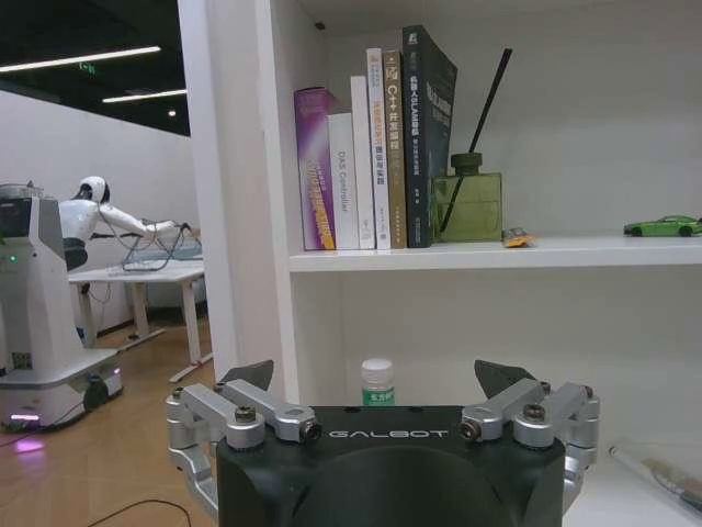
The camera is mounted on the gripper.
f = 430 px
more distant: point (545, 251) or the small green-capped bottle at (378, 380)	small green-capped bottle at (378, 380)
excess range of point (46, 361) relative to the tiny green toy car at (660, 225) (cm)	179.8
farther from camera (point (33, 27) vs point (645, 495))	point (33, 27)
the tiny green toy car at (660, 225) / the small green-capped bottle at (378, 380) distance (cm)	39.1
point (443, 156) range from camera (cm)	64.7
